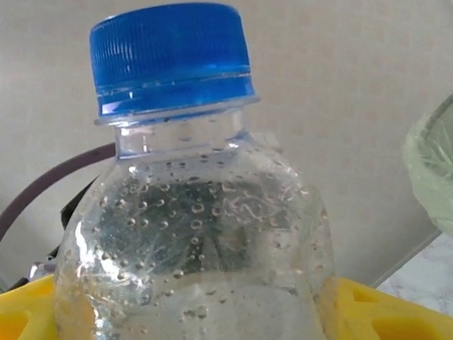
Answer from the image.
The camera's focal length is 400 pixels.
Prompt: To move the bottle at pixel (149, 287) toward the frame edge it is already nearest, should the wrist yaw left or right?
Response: Right.

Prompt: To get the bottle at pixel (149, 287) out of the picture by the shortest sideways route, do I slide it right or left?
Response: Left.

